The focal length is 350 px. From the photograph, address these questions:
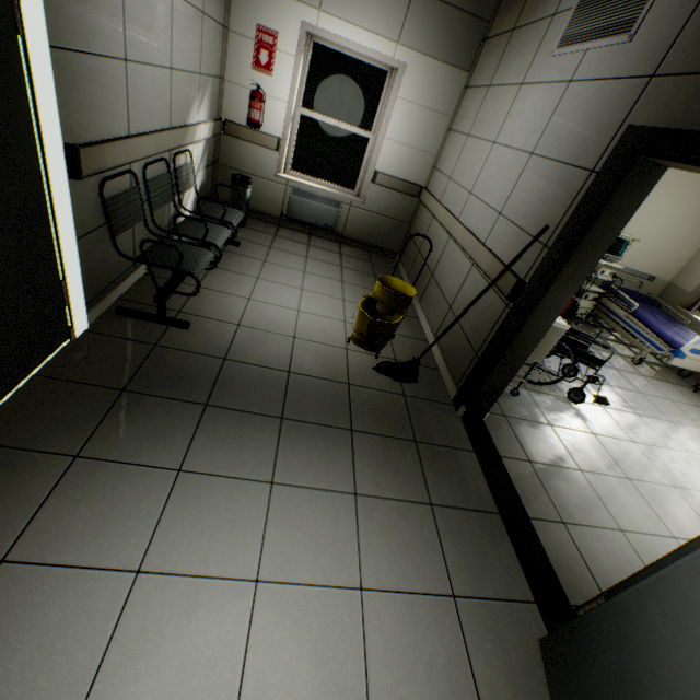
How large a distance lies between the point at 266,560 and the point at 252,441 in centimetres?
70

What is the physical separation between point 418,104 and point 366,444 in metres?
4.63

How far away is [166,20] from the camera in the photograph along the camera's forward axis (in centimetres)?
273

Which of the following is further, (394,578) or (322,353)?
(322,353)

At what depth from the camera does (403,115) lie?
4770 mm

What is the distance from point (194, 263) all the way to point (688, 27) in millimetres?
3270

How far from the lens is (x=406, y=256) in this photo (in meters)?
5.46

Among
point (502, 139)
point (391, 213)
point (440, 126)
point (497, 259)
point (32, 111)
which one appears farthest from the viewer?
point (391, 213)

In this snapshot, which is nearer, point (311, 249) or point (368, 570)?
point (368, 570)

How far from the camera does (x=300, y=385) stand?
8.93 feet

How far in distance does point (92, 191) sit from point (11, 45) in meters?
0.88

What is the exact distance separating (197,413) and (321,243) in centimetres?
388

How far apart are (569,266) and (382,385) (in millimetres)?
1613

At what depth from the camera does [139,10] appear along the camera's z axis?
235 centimetres

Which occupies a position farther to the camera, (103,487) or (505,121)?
(505,121)

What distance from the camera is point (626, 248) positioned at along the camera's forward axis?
5.36 metres

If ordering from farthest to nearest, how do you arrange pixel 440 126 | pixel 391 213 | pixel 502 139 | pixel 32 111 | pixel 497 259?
1. pixel 391 213
2. pixel 440 126
3. pixel 502 139
4. pixel 497 259
5. pixel 32 111

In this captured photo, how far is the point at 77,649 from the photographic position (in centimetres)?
126

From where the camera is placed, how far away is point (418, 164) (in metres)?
5.13

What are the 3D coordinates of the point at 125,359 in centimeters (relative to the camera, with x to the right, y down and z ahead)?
(-155, 6, 241)

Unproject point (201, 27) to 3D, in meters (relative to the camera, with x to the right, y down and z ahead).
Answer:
(-1.45, -3.15, 3.42)

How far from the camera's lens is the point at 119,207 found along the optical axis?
8.27 feet

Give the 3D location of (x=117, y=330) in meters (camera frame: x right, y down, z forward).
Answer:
(-1.73, -0.14, 2.60)
